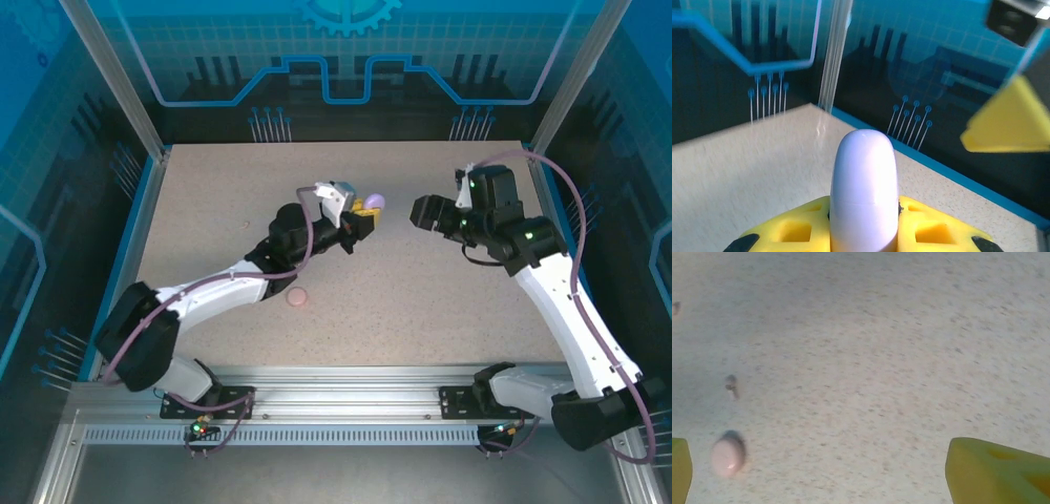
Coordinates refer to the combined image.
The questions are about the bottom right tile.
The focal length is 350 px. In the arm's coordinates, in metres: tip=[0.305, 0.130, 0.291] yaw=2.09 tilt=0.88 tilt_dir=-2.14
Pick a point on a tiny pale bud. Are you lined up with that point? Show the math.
Tiny pale bud: pixel (731, 386)
Spot straight below the gripper: (962, 437)
Gap right in the image ≈ -0.292 m
Gap up in the image ≈ 0.069 m
Image right, in the arm's axes = (cos(yaw), sin(yaw)) = (cos(2.09), sin(2.09)) = (-0.496, 0.868)
Image up, in the arm's axes = (-sin(yaw), cos(yaw)) = (-0.868, -0.496)
Move = gap right · image right + gap up · image up = -0.292 · (-0.496, 0.868) + 0.069 · (-0.868, -0.496) = (0.085, -0.288) m
Target = tip + move = (0.305, 0.130) + (0.085, -0.288) = (0.390, -0.158) m
Distance to move = √(0.085² + (-0.288)²) = 0.300 m
Lined up (within 0.02 m)? 0.300 ≥ 0.02, so no
